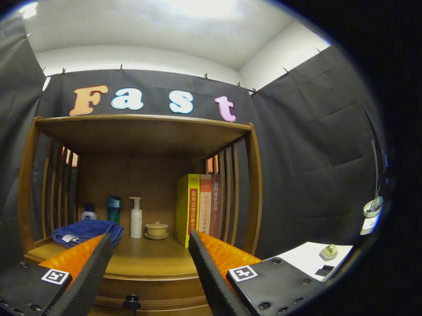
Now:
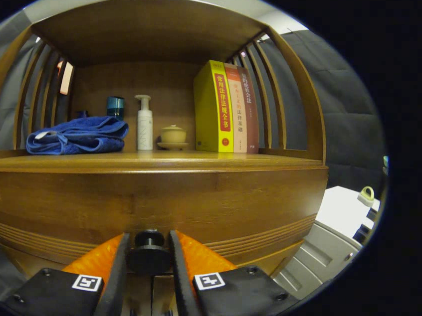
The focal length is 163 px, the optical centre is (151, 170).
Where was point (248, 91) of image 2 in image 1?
[216, 199]
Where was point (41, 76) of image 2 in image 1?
[55, 177]
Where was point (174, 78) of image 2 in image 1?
[161, 176]
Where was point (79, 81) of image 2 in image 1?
[84, 170]
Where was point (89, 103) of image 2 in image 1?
[92, 194]
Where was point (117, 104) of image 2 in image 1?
[115, 204]
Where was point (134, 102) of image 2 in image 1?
[128, 200]
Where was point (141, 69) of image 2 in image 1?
[135, 167]
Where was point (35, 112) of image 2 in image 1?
[53, 209]
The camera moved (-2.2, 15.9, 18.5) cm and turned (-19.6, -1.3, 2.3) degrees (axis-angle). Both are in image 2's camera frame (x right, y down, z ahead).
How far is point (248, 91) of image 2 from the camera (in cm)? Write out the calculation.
Same point in image 1: (216, 199)
Lens distortion: too large to triangulate
Estimated depth ≈ 31.7 cm
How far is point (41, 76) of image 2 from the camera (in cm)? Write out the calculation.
Same point in image 1: (55, 177)
Lens distortion: too large to triangulate
Estimated depth ≈ 27.8 cm
